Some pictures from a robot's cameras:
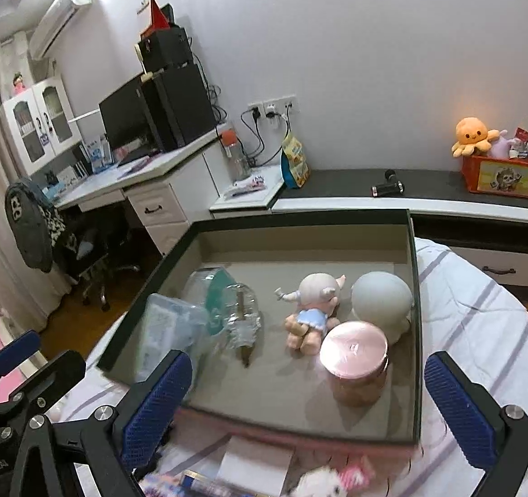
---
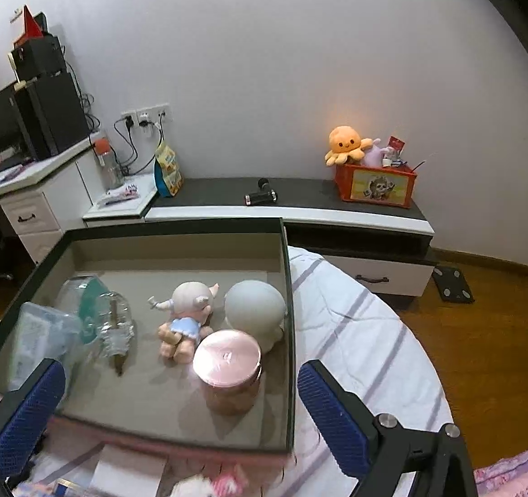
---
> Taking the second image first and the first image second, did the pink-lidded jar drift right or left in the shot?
Right.
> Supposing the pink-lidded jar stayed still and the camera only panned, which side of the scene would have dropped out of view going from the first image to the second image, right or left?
Left.
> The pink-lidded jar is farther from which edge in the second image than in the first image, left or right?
Right.
